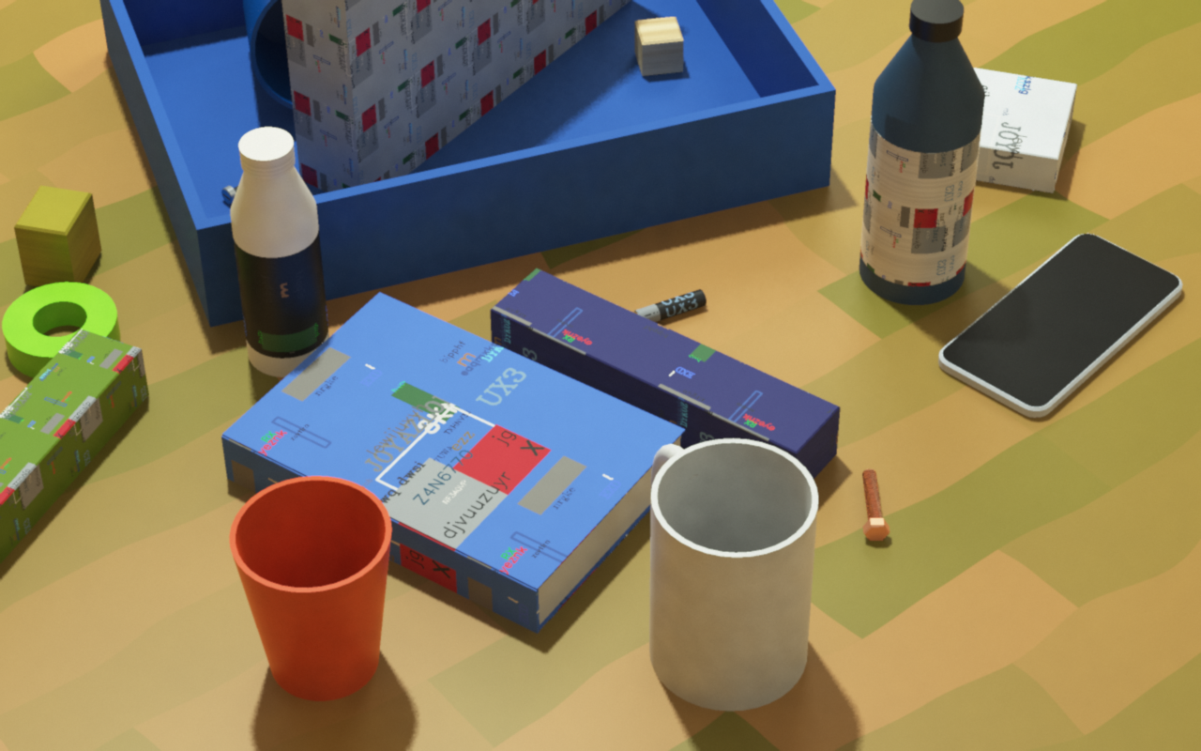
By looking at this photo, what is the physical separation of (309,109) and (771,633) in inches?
19.63

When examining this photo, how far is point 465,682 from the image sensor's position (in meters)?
1.39

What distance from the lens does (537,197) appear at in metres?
1.61

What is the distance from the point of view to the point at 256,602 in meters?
1.33

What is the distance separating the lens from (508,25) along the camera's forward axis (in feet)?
5.63

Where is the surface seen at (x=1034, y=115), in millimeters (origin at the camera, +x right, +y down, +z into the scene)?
(275, -165, 1694)

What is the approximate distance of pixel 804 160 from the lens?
1.67m

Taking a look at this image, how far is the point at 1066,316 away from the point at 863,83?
0.870ft

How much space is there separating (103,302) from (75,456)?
126 mm

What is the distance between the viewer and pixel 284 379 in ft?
4.94

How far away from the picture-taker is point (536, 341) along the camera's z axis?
1.54 metres

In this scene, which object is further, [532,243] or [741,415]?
[532,243]

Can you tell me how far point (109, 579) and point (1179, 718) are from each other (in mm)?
569

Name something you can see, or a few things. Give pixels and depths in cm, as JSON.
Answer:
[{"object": "block", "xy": [659, 46], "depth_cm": 175.4}, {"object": "bottle", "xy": [922, 161], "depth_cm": 152.9}]

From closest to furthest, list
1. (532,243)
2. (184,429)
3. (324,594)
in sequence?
(324,594) < (184,429) < (532,243)

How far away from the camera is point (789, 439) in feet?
4.80

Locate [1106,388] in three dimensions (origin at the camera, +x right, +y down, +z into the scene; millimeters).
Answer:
(293, 7, 1548)

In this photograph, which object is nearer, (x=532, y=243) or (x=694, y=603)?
(x=694, y=603)
